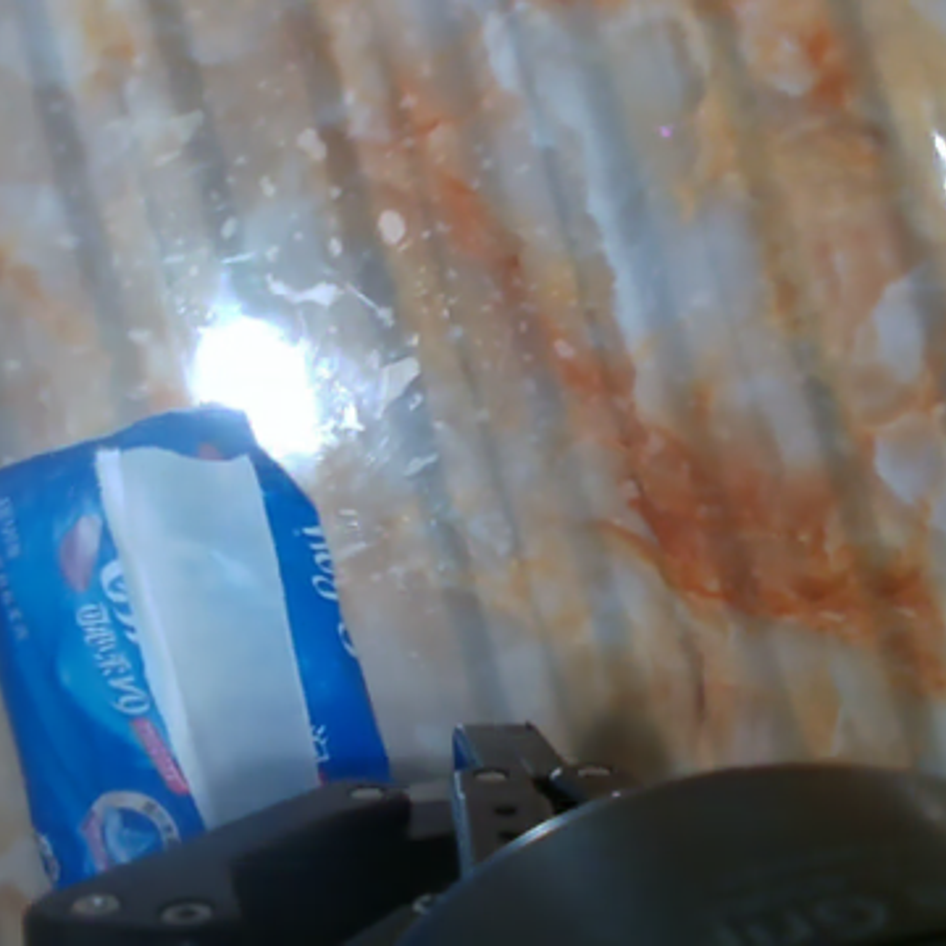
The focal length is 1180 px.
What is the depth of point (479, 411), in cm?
40.3
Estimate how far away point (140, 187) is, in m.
0.405
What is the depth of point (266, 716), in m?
0.332
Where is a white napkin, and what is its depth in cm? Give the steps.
Location: (211, 631)
Edges: (142, 642), (285, 607)
Size in the image = sqrt((285 - 142)^2 + (642 - 607)^2) = 147 px
True size: about 4.2 cm
Depth = focal length * true size / size in the image = 1180 * 4.2 / 147 = 33.7 cm
